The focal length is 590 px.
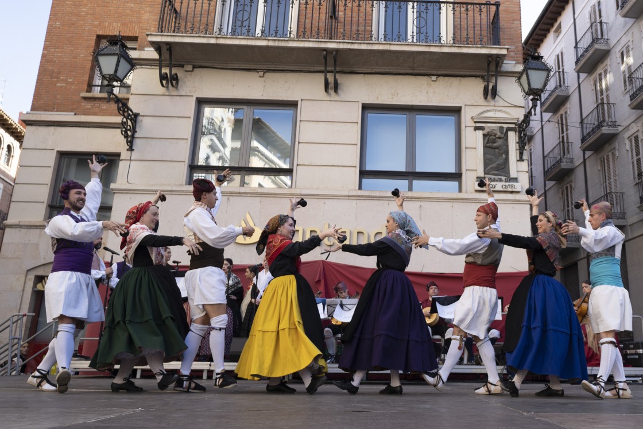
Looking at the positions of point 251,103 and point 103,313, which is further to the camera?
point 251,103

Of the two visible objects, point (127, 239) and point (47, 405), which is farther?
point (127, 239)

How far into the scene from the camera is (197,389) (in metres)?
5.59

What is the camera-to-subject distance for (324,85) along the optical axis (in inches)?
510

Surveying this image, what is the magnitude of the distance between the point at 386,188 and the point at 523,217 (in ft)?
9.53

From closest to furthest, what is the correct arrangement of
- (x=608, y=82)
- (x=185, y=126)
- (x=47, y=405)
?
(x=47, y=405), (x=185, y=126), (x=608, y=82)

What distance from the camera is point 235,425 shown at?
287 centimetres

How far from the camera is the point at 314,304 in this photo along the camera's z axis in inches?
226

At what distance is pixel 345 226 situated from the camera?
39.7ft

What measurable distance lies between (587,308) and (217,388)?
21.7 feet

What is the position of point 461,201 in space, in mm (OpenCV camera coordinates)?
(2901, -274, 12227)

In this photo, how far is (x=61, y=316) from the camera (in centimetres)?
571

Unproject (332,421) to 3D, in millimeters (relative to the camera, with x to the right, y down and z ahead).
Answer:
(58, 1083, 3078)

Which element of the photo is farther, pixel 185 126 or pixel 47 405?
pixel 185 126

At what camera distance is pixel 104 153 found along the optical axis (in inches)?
584

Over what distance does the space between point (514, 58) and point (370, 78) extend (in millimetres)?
3310

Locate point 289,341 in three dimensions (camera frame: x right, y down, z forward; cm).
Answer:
(-29, 117, 544)

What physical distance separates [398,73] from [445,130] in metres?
1.67

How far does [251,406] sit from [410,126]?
1011 cm

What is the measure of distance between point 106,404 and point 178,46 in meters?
10.3

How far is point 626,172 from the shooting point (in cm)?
2088

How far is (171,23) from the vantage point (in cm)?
1358

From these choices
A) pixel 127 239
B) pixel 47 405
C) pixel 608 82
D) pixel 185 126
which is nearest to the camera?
pixel 47 405
